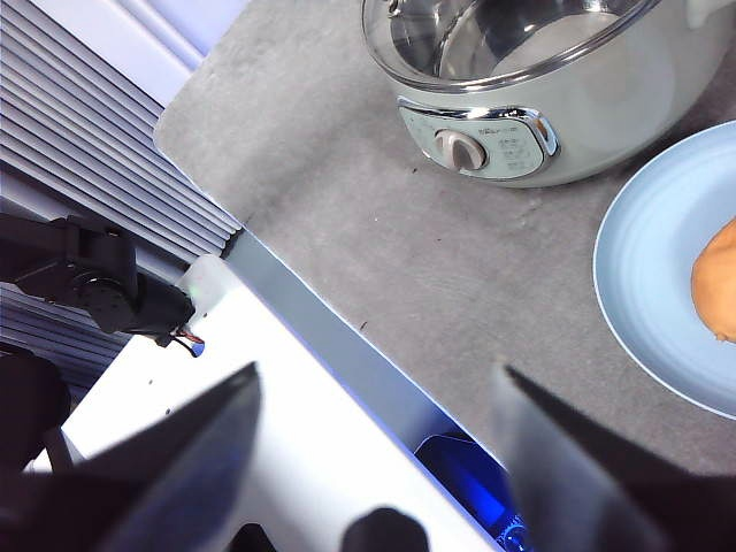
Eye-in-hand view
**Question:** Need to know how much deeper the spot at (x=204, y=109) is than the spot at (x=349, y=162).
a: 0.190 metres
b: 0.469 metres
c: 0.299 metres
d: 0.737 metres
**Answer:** a

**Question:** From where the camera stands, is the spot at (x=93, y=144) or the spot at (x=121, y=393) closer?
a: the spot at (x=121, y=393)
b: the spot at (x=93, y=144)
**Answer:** a

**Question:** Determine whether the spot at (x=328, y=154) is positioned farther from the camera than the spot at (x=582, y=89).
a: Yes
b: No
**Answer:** a

